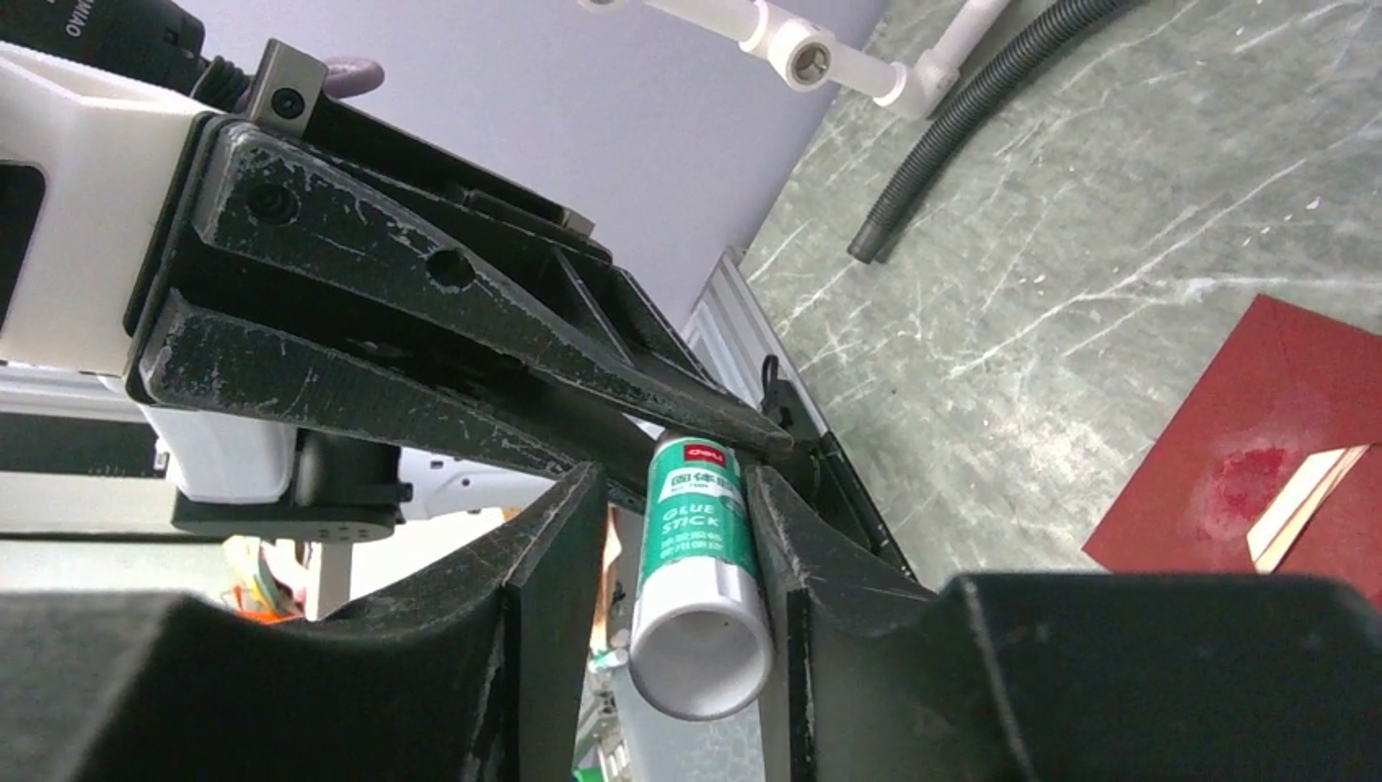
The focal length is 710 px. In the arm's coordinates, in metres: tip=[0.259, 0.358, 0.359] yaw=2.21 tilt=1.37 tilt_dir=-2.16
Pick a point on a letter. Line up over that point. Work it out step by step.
Letter: pixel (1304, 510)
Spot straight below the gripper: (676, 476)
Offset right in the picture ≈ -0.008 m (measured in the arm's xy plane; from this camera angle, the point appears right of the landing spot)
Offset up in the picture ≈ 0.020 m (measured in the arm's xy plane; from this camera angle, the point appears below the landing spot)
Picture right, in the arm's axes = (cos(yaw), sin(yaw)) = (cos(2.21), sin(2.21)) = (-0.597, 0.803)
Picture up, in the arm's axes = (-sin(yaw), cos(yaw)) = (-0.803, -0.597)
Move = offset right · picture right + offset up · picture up = -0.008 · (-0.597, 0.803) + 0.020 · (-0.803, -0.597) = (-0.011, -0.018) m
New position = tip + move = (0.259, 0.358) + (-0.011, -0.018) = (0.248, 0.340) m
Length of the move = √((-0.011)² + (-0.018)²) = 0.021 m
Lined up to begin with (within 0.02 m)? 0.021 ≥ 0.02, so no
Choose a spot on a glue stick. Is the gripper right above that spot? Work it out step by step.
Glue stick: pixel (696, 554)
Spot straight below the gripper: (676, 476)
Offset right in the picture ≈ 0.028 m
Offset up in the picture ≈ -0.018 m
Picture right, in the arm's axes = (cos(yaw), sin(yaw)) = (cos(2.21), sin(2.21)) = (-0.597, 0.803)
Picture up, in the arm's axes = (-sin(yaw), cos(yaw)) = (-0.803, -0.597)
Move = offset right · picture right + offset up · picture up = 0.028 · (-0.597, 0.803) + (-0.018) · (-0.803, -0.597) = (-0.002, 0.033) m
New position = tip + move = (0.259, 0.358) + (-0.002, 0.033) = (0.257, 0.391) m
Length of the move = √((-0.002)² + 0.033²) = 0.033 m
Lined up (within 0.02 m)? 0.033 ≥ 0.02, so no
